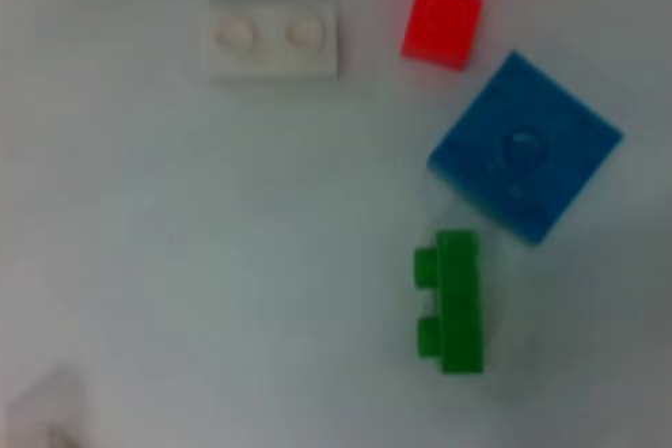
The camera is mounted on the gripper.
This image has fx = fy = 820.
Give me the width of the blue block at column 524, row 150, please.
1.2 in
